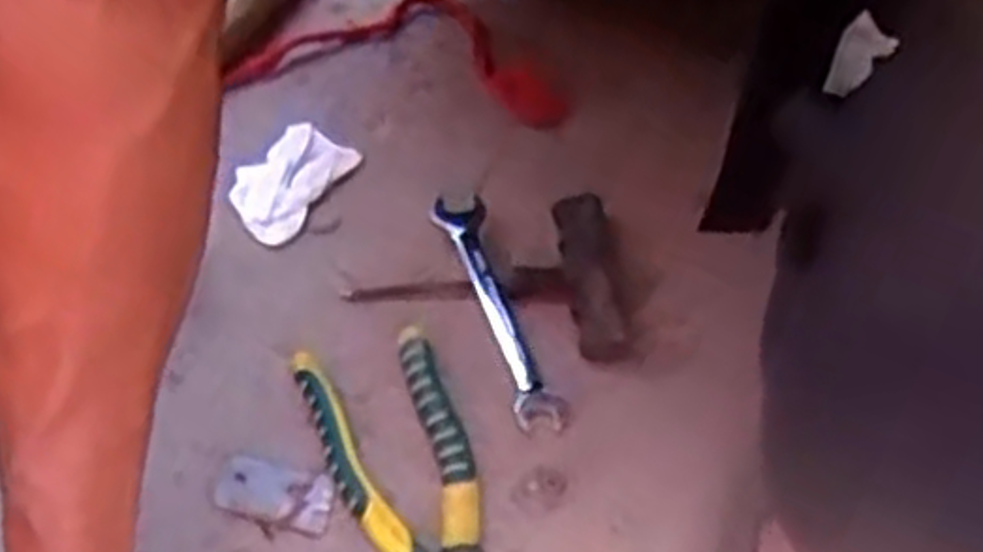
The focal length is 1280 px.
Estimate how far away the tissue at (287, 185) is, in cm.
69.9
